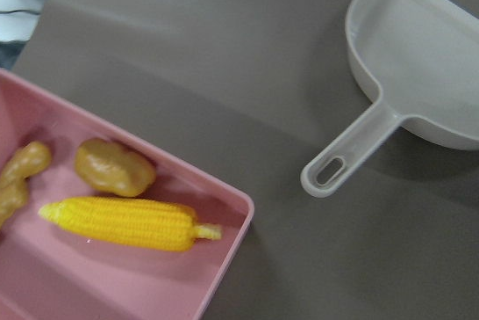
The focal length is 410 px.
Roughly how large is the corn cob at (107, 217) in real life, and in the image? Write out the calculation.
Real size ≈ 20.1 cm
Edges: (41, 208), (221, 233)
Size in pixels = √((221 - 41)² + (233 - 208)²) = 182 px
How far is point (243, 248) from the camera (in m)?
0.46
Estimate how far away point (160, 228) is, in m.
0.41
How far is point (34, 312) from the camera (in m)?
0.45
